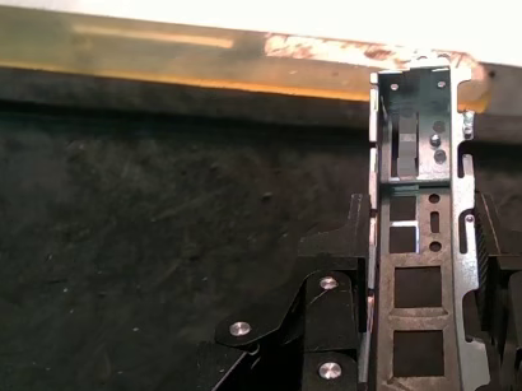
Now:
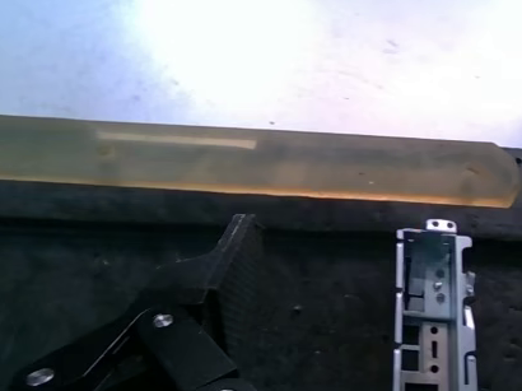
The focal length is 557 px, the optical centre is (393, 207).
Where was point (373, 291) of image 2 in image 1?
[343, 182]
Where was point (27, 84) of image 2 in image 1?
out of view
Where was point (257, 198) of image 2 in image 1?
[232, 92]
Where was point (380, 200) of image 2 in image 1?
[352, 100]
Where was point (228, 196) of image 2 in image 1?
[203, 89]
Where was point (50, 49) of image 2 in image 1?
out of view
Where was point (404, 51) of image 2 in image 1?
out of view
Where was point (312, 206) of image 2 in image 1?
[286, 102]
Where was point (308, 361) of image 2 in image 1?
[277, 242]
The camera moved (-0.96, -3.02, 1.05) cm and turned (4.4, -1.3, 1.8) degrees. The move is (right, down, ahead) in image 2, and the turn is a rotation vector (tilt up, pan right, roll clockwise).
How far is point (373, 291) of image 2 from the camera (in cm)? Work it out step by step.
In image 1: (343, 182)
Lens distortion: small
With the camera's turn undone = (343, 182) rotated by (-4.4, 1.3, -1.8) degrees = (356, 226)
Shift in y = 226 − 291 = -65 px
Pixels from centre = 226 − 207 = 19 px
Depth = (focal length × move down − pixels from centre × move ahead) ÷ shift = (557 × (-3.02) − 19 × 1.05) ÷ (-65) = (-1682.14 − 19.95) ÷ (-65) = -1702.09 ÷ (-65) = 26.2 cm
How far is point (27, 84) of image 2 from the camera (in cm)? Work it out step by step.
In image 1: out of view, so can't triangulate
Estimated depth ≈ 34.8 cm
